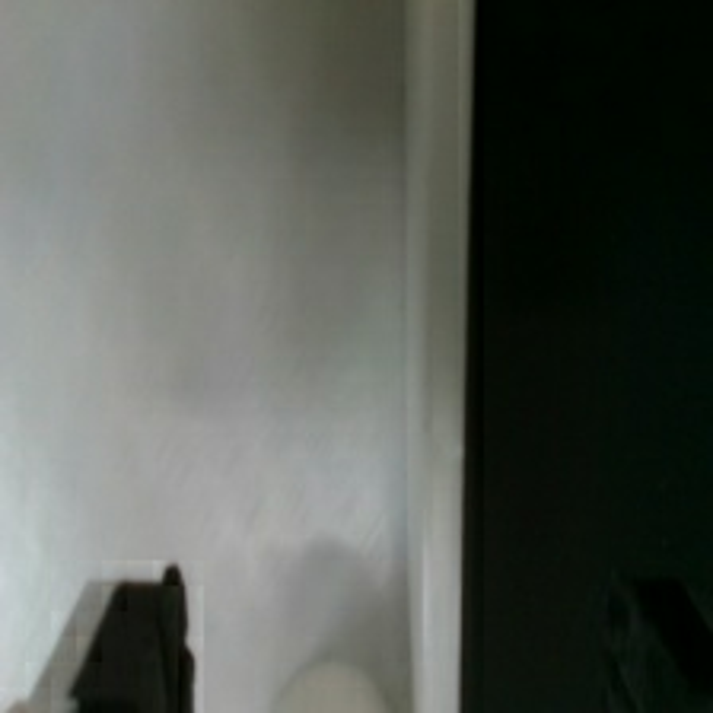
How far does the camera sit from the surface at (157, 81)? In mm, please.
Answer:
About 94 mm.
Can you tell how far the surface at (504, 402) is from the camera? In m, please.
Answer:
About 0.114 m.
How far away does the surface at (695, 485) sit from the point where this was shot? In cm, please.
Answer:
About 12.0 cm.
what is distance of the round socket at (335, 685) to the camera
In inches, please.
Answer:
About 4.4 in.
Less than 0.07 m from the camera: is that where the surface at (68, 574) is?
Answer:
No.
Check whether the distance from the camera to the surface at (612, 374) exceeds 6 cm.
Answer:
Yes.
